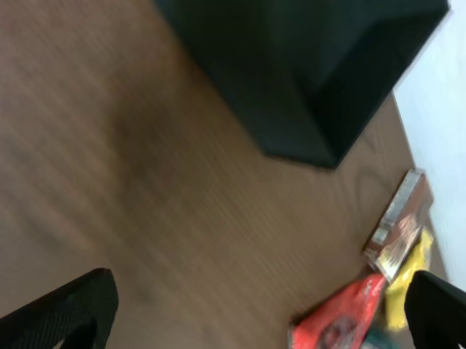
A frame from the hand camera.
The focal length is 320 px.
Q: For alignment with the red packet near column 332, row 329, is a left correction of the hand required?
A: Nope
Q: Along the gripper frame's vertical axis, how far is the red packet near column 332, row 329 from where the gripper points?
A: Down: 25.4cm
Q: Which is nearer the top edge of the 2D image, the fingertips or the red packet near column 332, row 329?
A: The fingertips
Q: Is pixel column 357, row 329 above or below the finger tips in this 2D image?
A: Below
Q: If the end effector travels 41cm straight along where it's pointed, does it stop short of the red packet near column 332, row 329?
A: Nope
